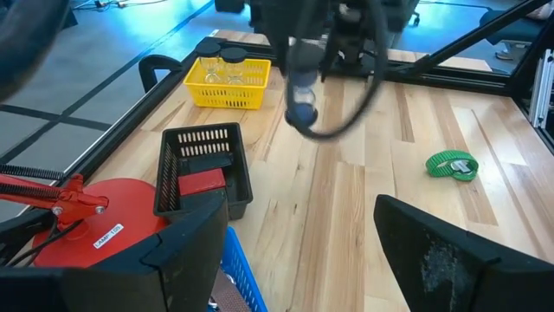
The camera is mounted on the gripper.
Q1. left or right of the jaws: the red block at pixel <201, 182>
A1. left

Q2. In a straight line, how far is the black tray at pixel <170, 184> from the fingertips?
A2. 30.2 centimetres

Q3. What's the remaining forward stroke to the red block at pixel <201, 182>?
A3. 25.9 centimetres

